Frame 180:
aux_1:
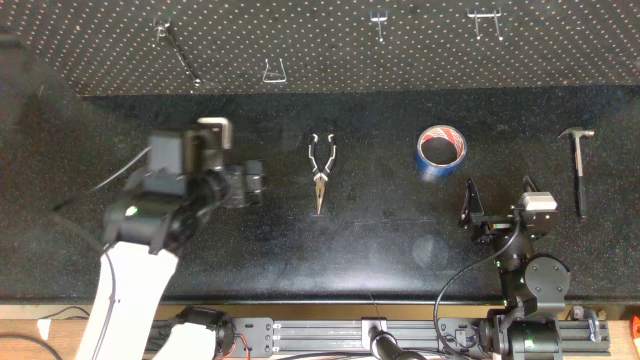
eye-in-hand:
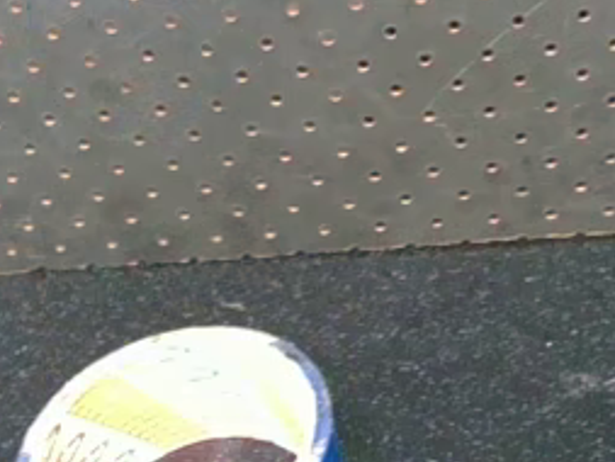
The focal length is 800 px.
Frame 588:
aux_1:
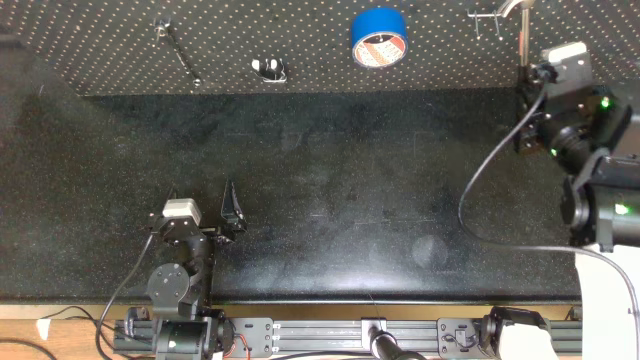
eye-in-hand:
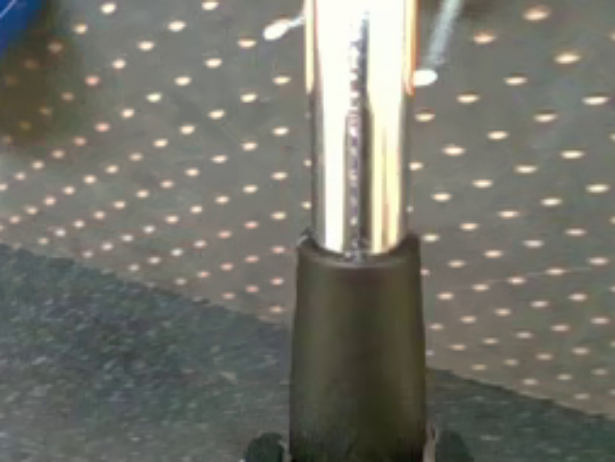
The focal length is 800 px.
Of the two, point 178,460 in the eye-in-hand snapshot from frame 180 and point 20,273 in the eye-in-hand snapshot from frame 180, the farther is point 20,273 in the eye-in-hand snapshot from frame 180.
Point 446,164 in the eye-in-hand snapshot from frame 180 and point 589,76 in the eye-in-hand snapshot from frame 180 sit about 7.0 cm from each other.
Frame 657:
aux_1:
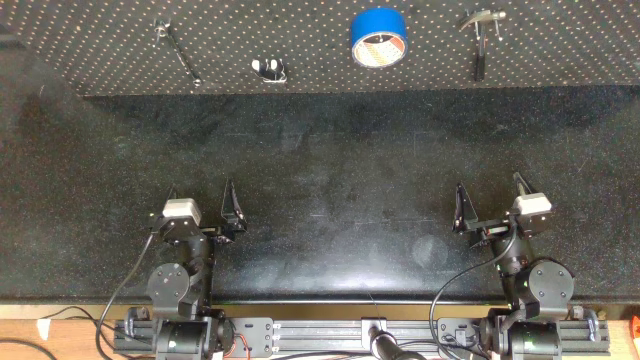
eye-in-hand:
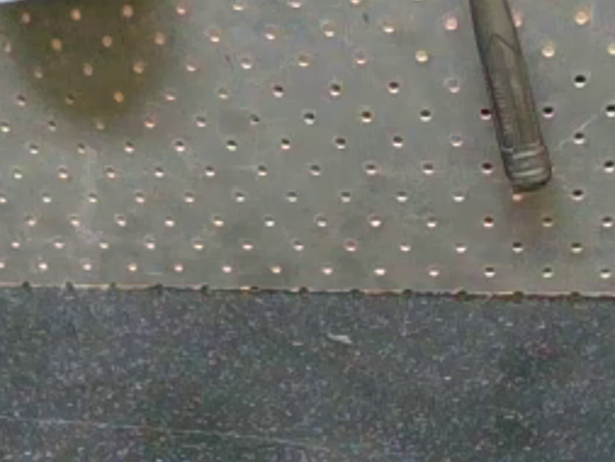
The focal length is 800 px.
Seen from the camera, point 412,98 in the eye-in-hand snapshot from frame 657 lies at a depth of 33.6 cm.
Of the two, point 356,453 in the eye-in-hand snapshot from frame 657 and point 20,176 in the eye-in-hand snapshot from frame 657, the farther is point 20,176 in the eye-in-hand snapshot from frame 657.
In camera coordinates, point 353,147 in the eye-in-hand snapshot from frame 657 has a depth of 35.4 cm.
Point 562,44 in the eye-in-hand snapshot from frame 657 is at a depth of 30.9 cm.
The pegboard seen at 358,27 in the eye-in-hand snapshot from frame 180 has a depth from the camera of 31.9 cm.
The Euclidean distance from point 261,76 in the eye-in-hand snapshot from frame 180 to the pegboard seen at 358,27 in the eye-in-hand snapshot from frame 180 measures 4.6 cm.
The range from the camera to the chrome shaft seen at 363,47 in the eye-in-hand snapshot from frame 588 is 7.4 cm.
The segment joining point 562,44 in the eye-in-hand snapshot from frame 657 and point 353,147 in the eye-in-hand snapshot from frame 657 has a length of 9.9 cm.
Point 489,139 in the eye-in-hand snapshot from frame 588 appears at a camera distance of 26.7 cm.
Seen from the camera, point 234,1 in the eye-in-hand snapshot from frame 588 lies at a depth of 25.8 cm.
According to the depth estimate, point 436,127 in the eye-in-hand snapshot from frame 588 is 27.0 cm from the camera.
